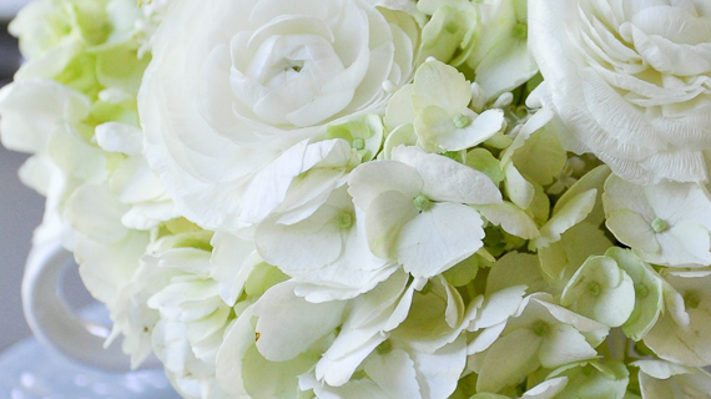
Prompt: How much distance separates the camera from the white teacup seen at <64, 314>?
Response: 491 millimeters

